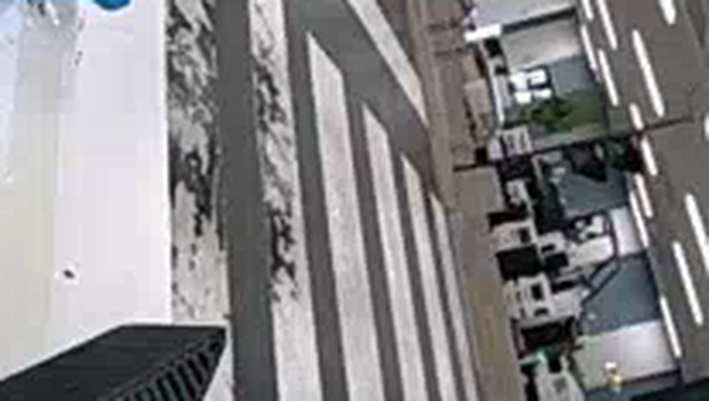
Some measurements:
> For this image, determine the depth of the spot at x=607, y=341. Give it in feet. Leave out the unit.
31.9
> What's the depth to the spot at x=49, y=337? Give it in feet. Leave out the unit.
1.9
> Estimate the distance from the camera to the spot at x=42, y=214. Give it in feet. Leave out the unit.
2.0
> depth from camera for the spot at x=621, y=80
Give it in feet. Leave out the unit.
24.6
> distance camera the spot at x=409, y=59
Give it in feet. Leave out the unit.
23.8
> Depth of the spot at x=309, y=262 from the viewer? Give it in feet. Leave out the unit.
11.0
